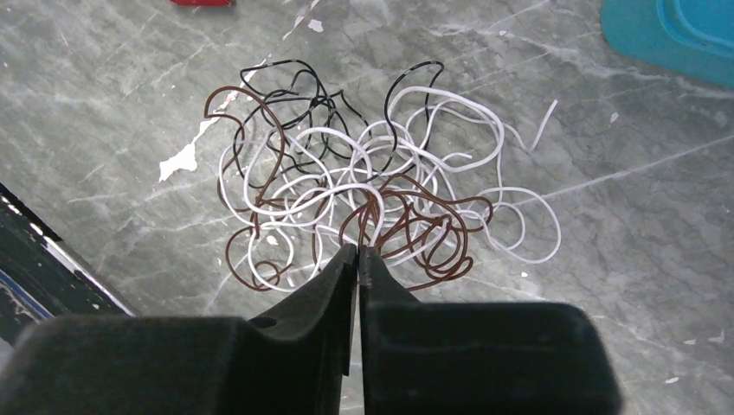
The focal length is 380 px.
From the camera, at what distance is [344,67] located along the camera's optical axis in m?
0.22

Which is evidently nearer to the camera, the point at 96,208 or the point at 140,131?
the point at 140,131

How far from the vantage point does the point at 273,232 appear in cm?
26.2

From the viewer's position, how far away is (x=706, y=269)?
229 mm

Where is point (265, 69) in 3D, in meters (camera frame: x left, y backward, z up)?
(0.066, -0.229, 0.083)

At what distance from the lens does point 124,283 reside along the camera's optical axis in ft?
0.96

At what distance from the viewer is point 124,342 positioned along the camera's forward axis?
3.3 centimetres

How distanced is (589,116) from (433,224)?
110mm

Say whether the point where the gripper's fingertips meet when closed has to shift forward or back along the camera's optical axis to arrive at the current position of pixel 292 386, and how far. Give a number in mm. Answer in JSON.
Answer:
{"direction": "back", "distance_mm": 94}

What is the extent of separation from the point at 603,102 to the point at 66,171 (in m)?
0.36

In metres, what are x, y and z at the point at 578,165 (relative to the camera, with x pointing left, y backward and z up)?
(-0.121, -0.221, 0.024)

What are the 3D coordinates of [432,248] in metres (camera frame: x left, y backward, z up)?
(-0.039, -0.249, -0.028)

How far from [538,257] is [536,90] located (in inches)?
4.09

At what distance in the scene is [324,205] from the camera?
0.25 metres

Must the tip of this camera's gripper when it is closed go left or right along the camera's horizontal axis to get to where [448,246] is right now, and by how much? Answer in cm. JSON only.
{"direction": "right", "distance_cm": 5.5}

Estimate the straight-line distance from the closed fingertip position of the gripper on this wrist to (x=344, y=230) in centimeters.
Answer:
10.5

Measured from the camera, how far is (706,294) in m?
0.23

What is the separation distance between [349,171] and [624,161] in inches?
6.44

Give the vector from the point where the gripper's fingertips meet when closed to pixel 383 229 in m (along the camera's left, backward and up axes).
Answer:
(-0.012, -0.100, 0.003)

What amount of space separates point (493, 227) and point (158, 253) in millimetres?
243

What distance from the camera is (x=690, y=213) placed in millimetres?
221

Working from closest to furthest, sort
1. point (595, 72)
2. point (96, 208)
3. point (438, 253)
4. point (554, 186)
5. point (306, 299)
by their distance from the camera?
point (306, 299) → point (595, 72) → point (554, 186) → point (438, 253) → point (96, 208)

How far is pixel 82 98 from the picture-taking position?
0.825ft

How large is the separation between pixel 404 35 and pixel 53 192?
279 mm

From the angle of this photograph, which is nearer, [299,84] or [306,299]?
[306,299]

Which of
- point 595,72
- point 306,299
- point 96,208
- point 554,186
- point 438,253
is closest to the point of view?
point 306,299

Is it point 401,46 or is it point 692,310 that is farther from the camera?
point 692,310
